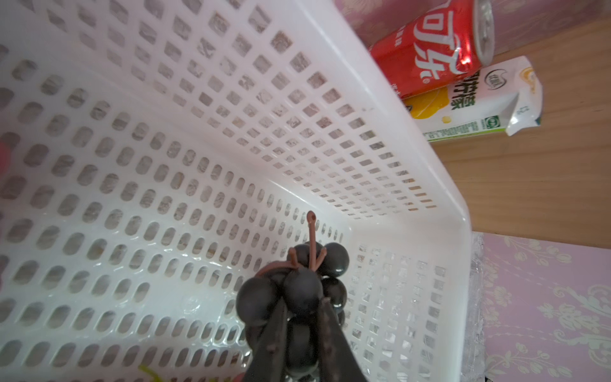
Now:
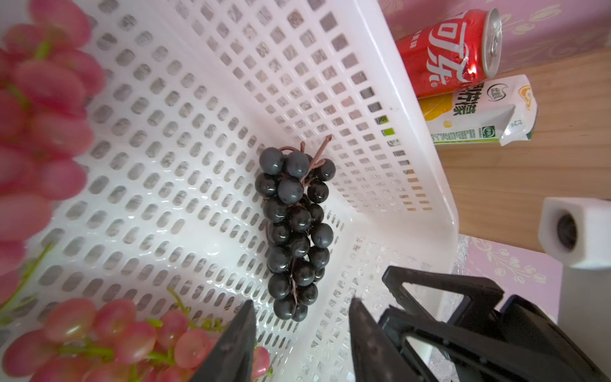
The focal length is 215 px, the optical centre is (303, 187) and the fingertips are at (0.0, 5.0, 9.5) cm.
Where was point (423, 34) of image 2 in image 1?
[407, 29]
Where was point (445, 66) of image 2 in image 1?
[436, 60]
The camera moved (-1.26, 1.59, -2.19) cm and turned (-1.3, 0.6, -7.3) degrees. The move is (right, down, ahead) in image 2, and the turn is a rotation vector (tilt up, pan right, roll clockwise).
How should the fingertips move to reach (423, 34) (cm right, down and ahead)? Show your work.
Same point in image 1: (407, 29)
Lens distortion: small
Corrected for the turn = (407, 29) rotated by (1.3, -0.6, 7.3) degrees = (426, 37)
Disparity in x = 426 - 423 = 3 px, too small to triangulate
Depth ≈ 21.4 cm
Right of the camera ≈ 12.0 cm
Down from the camera ≈ -14.4 cm
Offset = (right, down, depth) - fingertips = (12.0, -14.4, 21.4) - (0.0, 5.0, 9.5) = (12.0, -19.4, 11.9) cm
Between the fingers? no
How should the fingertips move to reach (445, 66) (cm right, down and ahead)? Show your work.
Same point in image 1: (436, 60)
Lens distortion: small
Corrected for the turn = (436, 60) rotated by (1.3, -0.6, 7.3) degrees = (450, 72)
Disparity in y = 72 - 66 = 6 px, too small to triangulate
Depth ≈ 20.1 cm
Right of the camera ≈ 13.4 cm
Down from the camera ≈ -10.7 cm
Offset = (right, down, depth) - fingertips = (13.4, -10.7, 20.1) - (0.0, 5.0, 9.5) = (13.4, -15.7, 10.6) cm
Between the fingers? no
